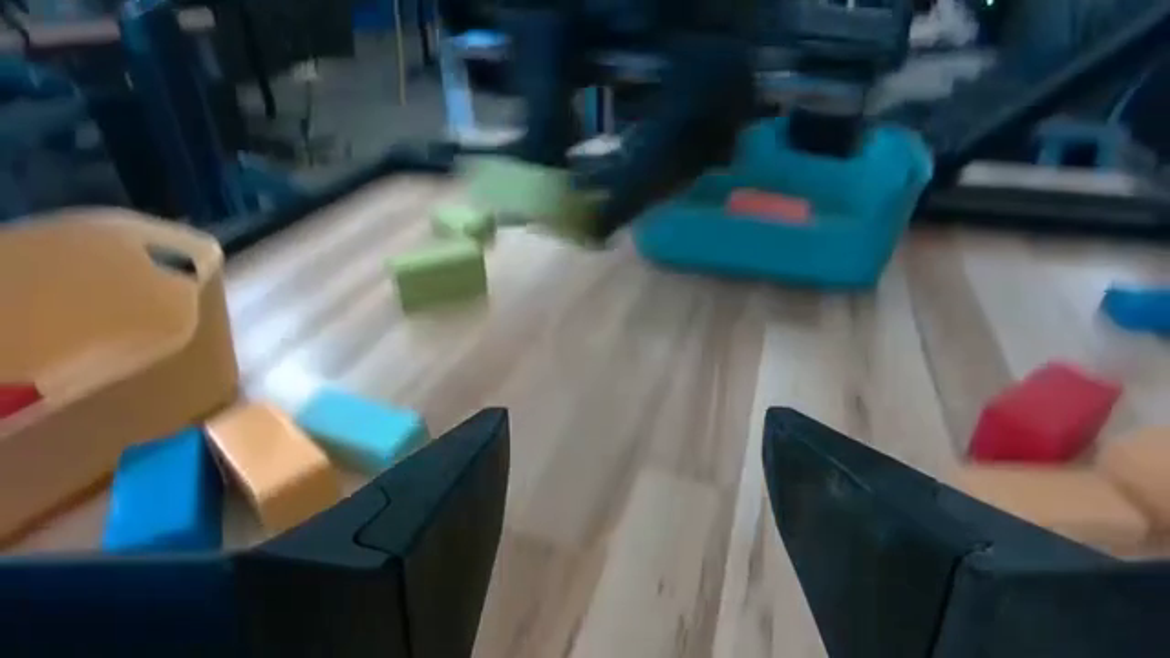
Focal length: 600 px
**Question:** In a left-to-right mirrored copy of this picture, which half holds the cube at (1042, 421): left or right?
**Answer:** left

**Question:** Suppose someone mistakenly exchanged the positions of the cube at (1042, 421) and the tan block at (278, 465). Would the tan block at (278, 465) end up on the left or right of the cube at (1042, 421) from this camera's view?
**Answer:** right

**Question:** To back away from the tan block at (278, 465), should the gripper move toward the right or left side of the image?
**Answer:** right

